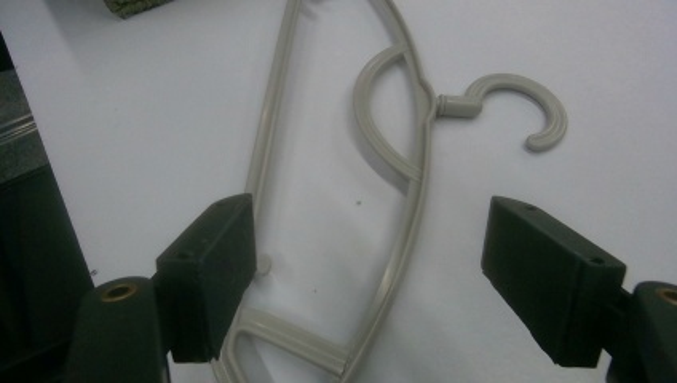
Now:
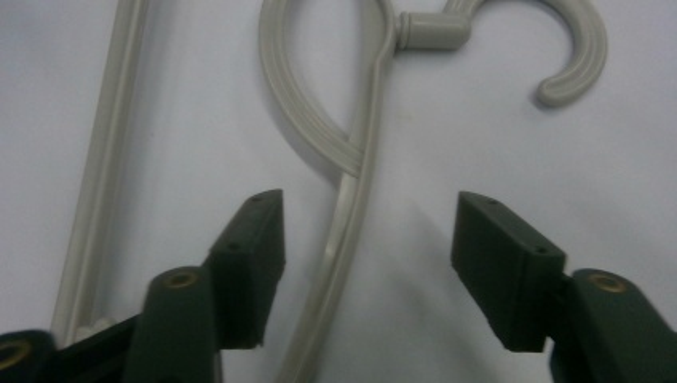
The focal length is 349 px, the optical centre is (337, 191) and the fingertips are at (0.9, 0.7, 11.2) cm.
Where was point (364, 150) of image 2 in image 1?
[423, 168]
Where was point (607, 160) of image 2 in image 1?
[575, 184]
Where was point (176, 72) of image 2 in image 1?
[296, 123]
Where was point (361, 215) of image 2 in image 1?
[421, 212]
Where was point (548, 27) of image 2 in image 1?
[529, 107]
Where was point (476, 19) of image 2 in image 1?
[484, 101]
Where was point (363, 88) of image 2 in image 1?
[418, 136]
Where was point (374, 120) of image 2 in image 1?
[427, 152]
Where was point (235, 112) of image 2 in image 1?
[336, 147]
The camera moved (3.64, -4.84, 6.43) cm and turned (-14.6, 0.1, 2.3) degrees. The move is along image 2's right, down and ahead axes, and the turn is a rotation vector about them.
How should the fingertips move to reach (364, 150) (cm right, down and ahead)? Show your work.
Same point in image 1: (423, 168)
Lens distortion: small
Corrected for the turn = (423, 168) rotated by (14.6, -0.1, -2.3) degrees = (424, 71)
Disparity in y = 71 − 150 = -79 px
Pixels from centre = 71 − 191 = -120 px
Depth = (focal length × move down − pixels from centre × move ahead) ÷ disparity = (349 × (-4.84) − (-120) × 6.43) ÷ (-79) = (-1689.16 − (-771.6)) ÷ (-79) = -917.56 ÷ (-79) = 11.6 cm
Right of the camera = (x − centre x) × depth ÷ focal length = (364 − 337) × 11.6 ÷ 349 = 0.9 cm
Down from the camera = (y − centre y) × depth ÷ focal length = (150 − 191) × 11.6 ÷ 349 = -1.4 cm
Offset = (right, down, depth) − fingertips = (0.9, -1.4, 11.6) − (0.9, 0.7, 11.2) = (0.0, -2.1, 0.4) cm
Between the fingers? no
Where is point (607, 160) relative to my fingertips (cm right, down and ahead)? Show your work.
Same point in image 1: (575, 184)
Lens distortion: small
Corrected for the turn = (575, 184) rotated by (14.6, -0.1, -2.3) degrees = (582, 82)
Disparity in y = 82 − 160 = -78 px
Pixels from centre = 82 − 191 = -109 px
Depth = (focal length × move down − pixels from centre × move ahead) ÷ disparity = (349 × (-4.84) − (-109) × 6.43) ÷ (-78) = (-1689.16 − (-700.87)) ÷ (-78) = -988.29 ÷ (-78) = 12.7 cm
Right of the camera = (x − centre x) × depth ÷ focal length = (607 − 337) × 12.7 ÷ 349 = 9.8 cm
Down from the camera = (y − centre y) × depth ÷ focal length = (160 − 191) × 12.7 ÷ 349 = -1.1 cm
Offset = (right, down, depth) − fingertips = (9.8, -1.1, 12.7) − (0.9, 0.7, 11.2) = (8.9, -1.8, 1.5) cm
Between the fingers? no
